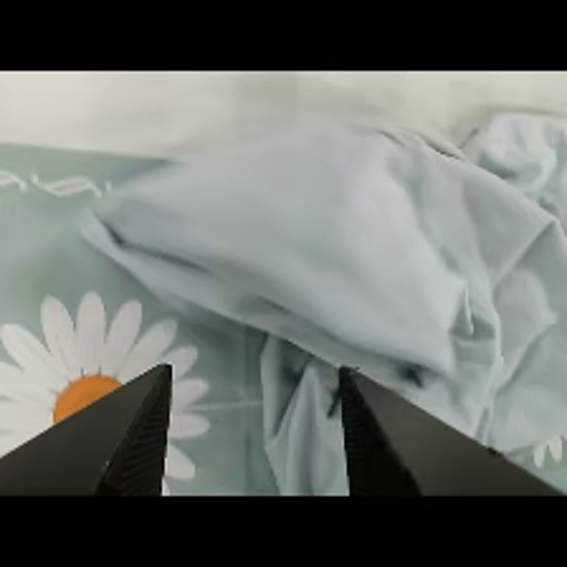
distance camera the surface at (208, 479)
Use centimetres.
Somewhere near 32.3 centimeters.

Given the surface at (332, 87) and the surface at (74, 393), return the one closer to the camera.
It looks like the surface at (74, 393) is nearer.

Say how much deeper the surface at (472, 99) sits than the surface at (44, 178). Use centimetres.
Looks like 12.5 centimeters.

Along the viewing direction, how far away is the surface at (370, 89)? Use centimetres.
The depth is 38.0 centimeters.

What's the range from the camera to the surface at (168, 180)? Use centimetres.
It's 32.0 centimeters away.

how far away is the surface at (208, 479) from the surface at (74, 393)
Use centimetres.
Just about 8.5 centimeters.

